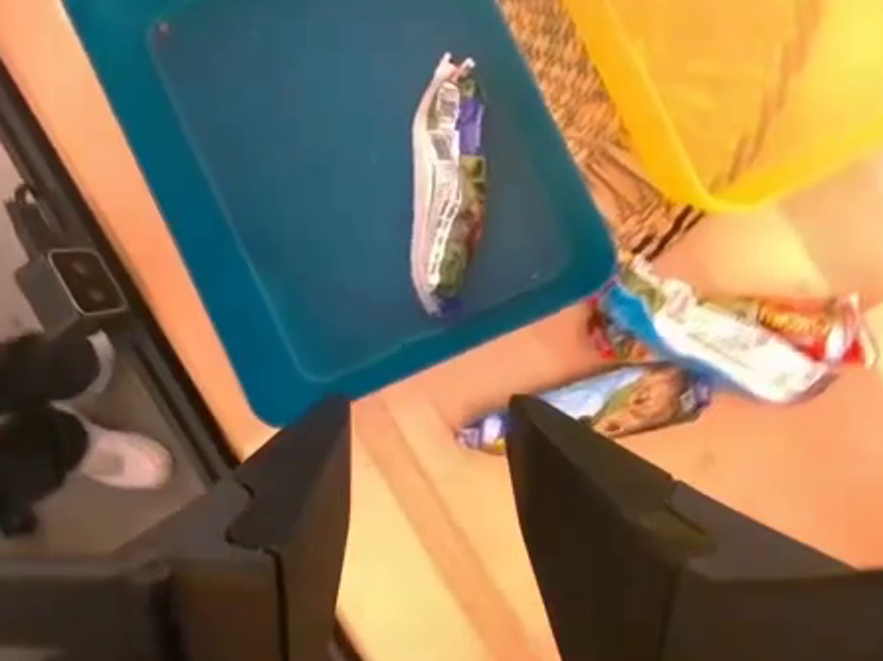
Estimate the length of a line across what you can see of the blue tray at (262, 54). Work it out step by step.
Real size ≈ 19.6 cm
Edges: (160, 206), (514, 42)
Size in pixels = √((514 - 160)² + (206 - 42)²) = 390 px
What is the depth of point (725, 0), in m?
0.326
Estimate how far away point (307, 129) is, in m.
0.359
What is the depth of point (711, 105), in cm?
33.0
